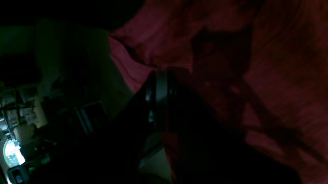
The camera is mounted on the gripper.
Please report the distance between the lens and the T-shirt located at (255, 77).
112 millimeters.
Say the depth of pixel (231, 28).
114 millimeters.
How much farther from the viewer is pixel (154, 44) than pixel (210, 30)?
31 millimeters.
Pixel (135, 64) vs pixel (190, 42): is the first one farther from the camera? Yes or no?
Yes.
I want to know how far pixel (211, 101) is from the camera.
138 millimeters.
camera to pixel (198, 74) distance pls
140 millimeters.
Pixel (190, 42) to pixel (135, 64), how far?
73 millimeters.
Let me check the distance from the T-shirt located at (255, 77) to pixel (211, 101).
43 millimeters.
